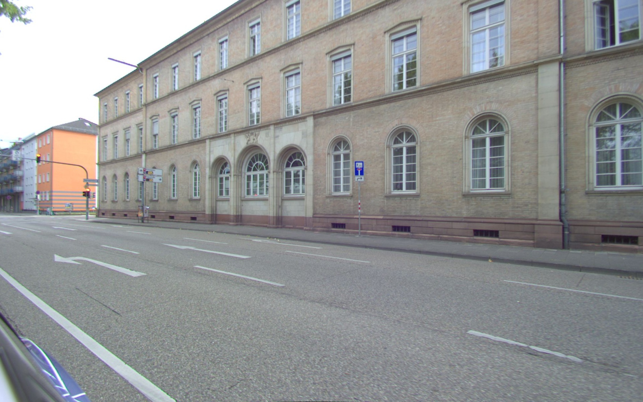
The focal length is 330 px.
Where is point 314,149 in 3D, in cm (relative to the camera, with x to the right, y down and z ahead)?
(-8, -251, 1705)

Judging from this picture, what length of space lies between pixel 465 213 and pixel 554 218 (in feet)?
8.88

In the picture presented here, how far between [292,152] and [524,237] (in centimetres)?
1182

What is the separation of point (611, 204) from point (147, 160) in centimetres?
3069

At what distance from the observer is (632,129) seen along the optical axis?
401 inches

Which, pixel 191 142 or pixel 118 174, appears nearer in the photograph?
pixel 191 142

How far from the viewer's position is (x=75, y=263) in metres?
8.45

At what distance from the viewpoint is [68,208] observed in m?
47.5

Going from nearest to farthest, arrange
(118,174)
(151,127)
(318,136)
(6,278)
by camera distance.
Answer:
1. (6,278)
2. (318,136)
3. (151,127)
4. (118,174)

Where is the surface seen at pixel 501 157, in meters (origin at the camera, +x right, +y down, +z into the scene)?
(6.72, -1.48, 12.11)

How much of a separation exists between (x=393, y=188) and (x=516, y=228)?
4.92 metres

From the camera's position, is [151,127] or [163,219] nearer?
[163,219]

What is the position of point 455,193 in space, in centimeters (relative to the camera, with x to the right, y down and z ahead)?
(525, -25, 1258)

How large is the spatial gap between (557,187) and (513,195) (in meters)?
1.23

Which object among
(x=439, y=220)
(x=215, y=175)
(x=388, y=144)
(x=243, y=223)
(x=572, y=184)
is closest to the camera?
(x=572, y=184)

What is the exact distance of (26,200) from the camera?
59580mm

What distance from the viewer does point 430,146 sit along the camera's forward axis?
1322 cm

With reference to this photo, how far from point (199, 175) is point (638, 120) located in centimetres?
2338

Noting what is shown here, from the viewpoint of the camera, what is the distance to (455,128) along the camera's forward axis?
41.4 ft

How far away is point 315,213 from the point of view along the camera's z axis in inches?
668

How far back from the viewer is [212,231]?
60.2ft

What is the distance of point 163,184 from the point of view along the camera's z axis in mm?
27314

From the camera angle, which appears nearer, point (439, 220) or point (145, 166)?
point (439, 220)
